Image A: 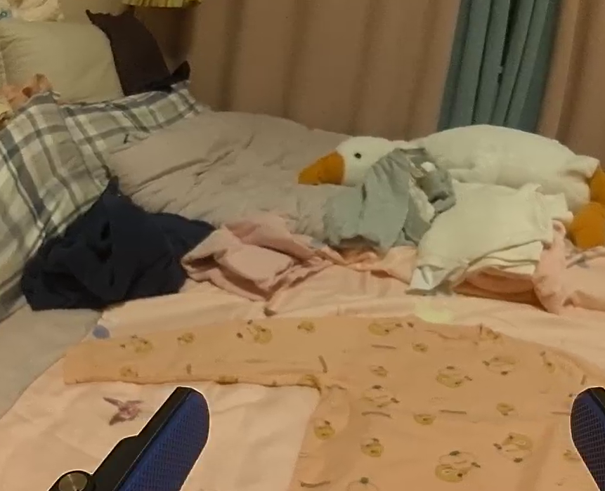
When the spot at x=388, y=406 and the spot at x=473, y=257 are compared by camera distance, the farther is the spot at x=473, y=257.
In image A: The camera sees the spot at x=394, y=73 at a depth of 143.5 centimeters.
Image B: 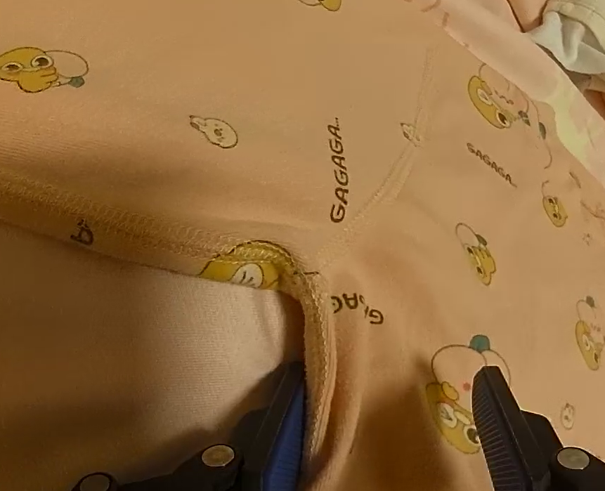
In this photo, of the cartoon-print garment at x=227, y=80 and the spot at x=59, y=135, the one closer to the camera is the spot at x=59, y=135.
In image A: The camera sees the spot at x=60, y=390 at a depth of 46.4 centimeters.
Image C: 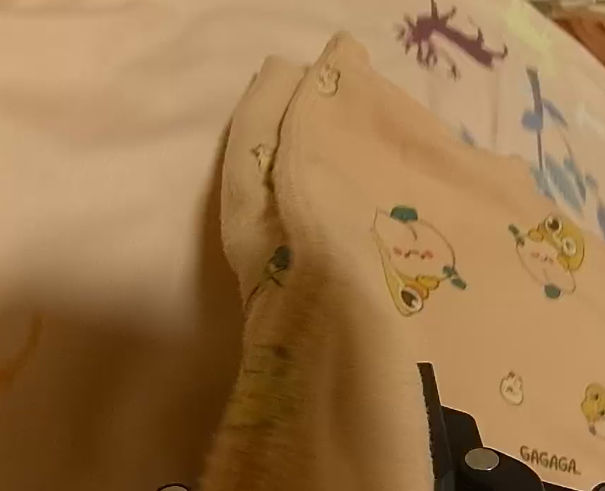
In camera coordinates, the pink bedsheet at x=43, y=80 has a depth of 12.8 centimeters.
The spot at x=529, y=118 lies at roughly 26.1 centimeters from the camera.
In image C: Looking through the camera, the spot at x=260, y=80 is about 16.5 centimeters away.
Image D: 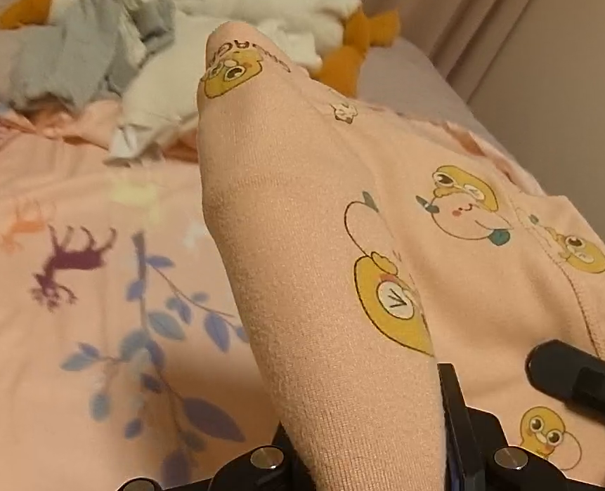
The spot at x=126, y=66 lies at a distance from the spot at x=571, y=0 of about 153.0 centimeters.
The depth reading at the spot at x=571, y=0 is 120.0 centimeters.
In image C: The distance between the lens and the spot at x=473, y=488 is 6.5 centimeters.
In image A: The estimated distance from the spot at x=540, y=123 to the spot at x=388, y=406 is 125.2 centimeters.
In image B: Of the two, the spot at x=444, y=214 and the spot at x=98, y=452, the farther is the spot at x=444, y=214.
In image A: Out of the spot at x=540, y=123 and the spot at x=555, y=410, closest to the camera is the spot at x=555, y=410.
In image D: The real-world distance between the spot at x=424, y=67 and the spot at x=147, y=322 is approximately 119.5 centimeters.
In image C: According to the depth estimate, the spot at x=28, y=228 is 10.8 centimeters from the camera.
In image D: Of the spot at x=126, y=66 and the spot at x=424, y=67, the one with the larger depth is the spot at x=424, y=67.
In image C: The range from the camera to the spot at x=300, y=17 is 20.0 centimeters.
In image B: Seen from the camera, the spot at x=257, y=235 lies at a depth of 10.9 centimeters.
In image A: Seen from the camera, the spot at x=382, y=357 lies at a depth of 57.5 centimeters.
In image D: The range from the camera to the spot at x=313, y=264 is 8.0 centimeters.
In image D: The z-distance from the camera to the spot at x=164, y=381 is 34.6 centimeters.
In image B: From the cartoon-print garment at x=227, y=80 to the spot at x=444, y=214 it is 9.4 centimeters.
